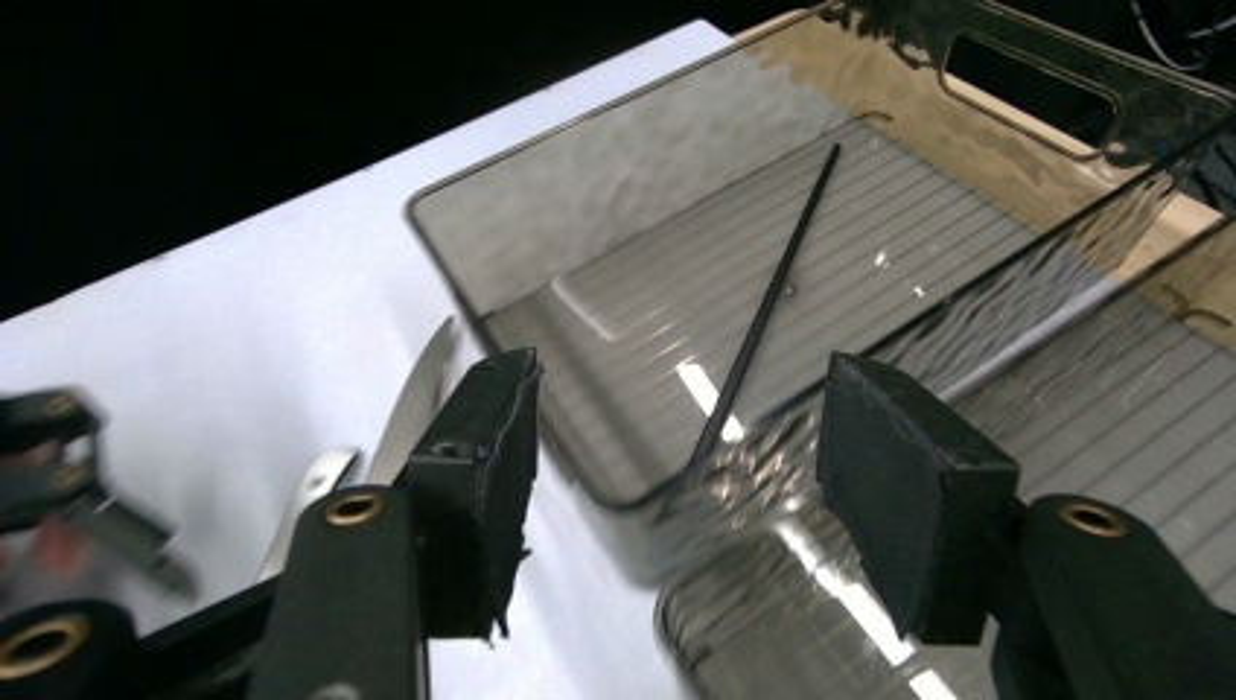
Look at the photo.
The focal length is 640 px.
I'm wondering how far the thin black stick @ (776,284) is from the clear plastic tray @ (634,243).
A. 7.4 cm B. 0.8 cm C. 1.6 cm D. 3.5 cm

A.

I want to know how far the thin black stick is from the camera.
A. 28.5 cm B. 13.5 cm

A.

